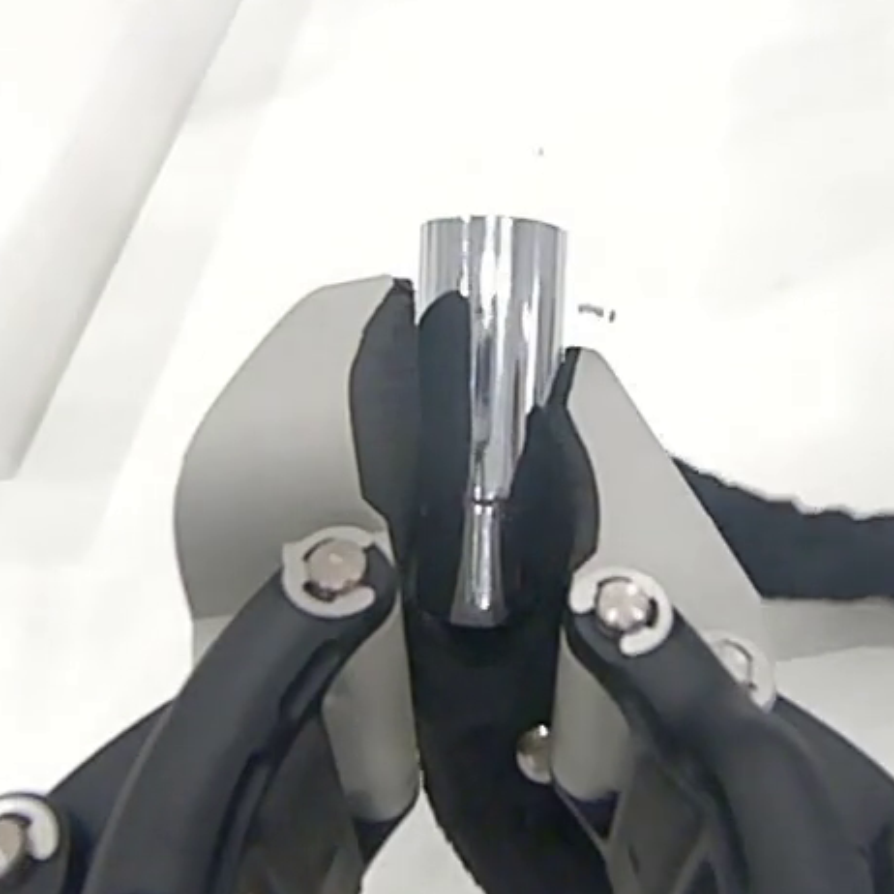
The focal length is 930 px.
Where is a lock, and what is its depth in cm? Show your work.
Location: (488, 326)
Edges: (492, 215), (492, 616)
Apparent size = 616 − 215 = 401 px
Real size ≈ 5.1 cm
Depth = focal length × real size ÷ apparent size = 930 × 5.1 ÷ 401 = 11.8 cm
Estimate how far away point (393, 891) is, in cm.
19.0
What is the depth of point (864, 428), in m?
0.247
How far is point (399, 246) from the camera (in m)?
0.306
